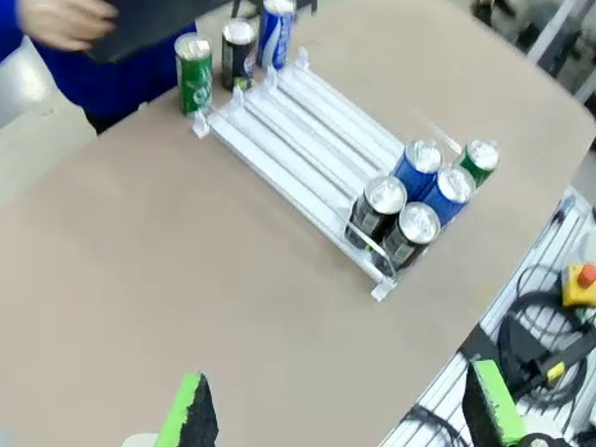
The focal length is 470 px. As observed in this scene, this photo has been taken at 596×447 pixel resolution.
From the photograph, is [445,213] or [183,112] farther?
[183,112]

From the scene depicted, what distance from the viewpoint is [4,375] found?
0.490 metres

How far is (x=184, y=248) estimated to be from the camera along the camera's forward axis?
0.608 metres

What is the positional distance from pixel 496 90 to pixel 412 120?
238mm

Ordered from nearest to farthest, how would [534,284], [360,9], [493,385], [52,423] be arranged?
[493,385] < [52,423] < [534,284] < [360,9]

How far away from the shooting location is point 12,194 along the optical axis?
1531 mm

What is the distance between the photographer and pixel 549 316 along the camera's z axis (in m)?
0.804

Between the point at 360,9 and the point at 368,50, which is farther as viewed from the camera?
the point at 360,9

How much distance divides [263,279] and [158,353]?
167mm

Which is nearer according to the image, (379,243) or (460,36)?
(379,243)

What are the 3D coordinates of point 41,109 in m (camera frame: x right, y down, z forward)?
(-1.083, -0.493, 1.730)

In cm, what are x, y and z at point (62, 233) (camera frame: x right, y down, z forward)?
(-32.6, 1.0, 58.8)

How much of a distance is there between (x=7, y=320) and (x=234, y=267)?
0.319m

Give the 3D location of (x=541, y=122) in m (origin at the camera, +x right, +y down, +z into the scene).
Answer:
(0.492, -0.210, 0.843)

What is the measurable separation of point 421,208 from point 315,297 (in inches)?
7.12

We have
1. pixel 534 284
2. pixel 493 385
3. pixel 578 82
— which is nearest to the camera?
pixel 493 385

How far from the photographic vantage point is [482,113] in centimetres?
81.8

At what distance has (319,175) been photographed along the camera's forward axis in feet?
2.251

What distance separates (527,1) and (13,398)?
3.244m

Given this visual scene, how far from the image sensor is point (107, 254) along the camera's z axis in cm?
58.6

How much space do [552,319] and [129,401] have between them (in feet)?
2.510

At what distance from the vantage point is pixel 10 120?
1689mm

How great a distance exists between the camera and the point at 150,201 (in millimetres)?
632
